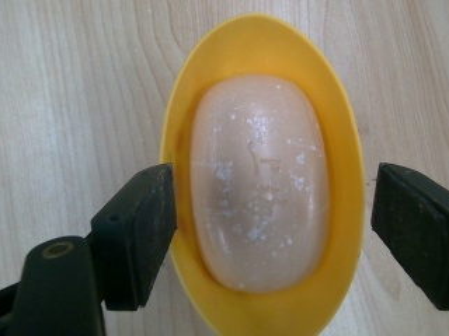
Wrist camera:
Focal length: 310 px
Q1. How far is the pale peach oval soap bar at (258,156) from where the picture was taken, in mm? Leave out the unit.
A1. 97

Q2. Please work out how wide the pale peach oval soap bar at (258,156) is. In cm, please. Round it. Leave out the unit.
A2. 4

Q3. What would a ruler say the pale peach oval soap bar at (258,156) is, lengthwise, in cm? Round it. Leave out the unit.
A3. 7

